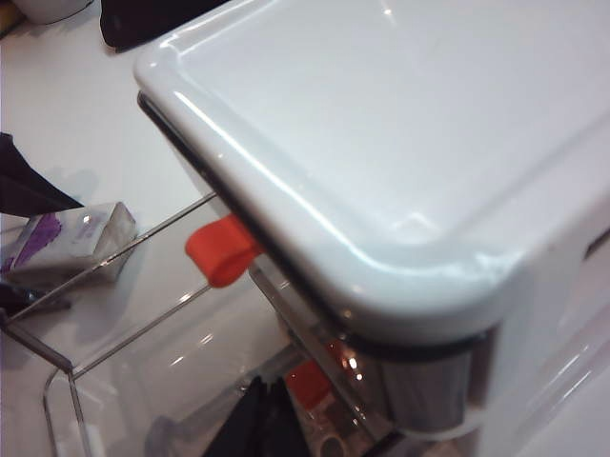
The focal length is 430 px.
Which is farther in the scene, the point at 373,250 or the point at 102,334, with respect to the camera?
the point at 102,334

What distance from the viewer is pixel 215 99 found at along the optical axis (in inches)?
4.25

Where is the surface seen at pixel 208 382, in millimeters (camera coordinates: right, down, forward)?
(-55, 83, 233)

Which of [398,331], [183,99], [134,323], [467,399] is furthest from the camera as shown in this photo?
[134,323]

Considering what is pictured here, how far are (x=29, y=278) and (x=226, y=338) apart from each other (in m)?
0.153

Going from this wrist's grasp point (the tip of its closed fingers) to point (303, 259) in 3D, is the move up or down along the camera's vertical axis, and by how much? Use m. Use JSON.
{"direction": "up", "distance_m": 0.032}

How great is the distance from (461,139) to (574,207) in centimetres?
2.3

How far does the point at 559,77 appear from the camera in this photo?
85mm

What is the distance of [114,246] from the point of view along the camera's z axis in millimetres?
296

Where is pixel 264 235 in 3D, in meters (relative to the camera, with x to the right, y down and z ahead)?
(-0.009, 0.002, 0.086)

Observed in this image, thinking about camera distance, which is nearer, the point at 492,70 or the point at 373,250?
the point at 373,250

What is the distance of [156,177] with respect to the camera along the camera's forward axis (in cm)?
36.5

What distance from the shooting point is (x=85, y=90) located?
508 mm

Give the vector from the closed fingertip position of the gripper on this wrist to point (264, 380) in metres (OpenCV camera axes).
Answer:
(-0.015, 0.043, 0.131)

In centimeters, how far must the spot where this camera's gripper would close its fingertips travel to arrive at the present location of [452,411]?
3.8

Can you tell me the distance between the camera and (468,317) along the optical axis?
6.3 cm

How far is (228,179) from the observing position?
9.2cm

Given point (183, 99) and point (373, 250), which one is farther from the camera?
point (183, 99)

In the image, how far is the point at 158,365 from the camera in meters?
0.247

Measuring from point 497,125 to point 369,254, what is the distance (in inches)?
1.43

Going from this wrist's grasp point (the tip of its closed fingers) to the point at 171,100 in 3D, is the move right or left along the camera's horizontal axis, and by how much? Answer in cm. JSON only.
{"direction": "left", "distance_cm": 2.8}

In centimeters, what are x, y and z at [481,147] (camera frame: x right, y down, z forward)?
(3.1, -1.4, 7.8)

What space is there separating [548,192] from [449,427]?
5.7cm

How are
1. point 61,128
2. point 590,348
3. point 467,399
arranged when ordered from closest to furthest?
point 467,399 < point 590,348 < point 61,128

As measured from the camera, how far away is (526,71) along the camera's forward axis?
0.291ft

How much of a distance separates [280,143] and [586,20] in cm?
7.3

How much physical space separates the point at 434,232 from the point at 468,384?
0.034 metres
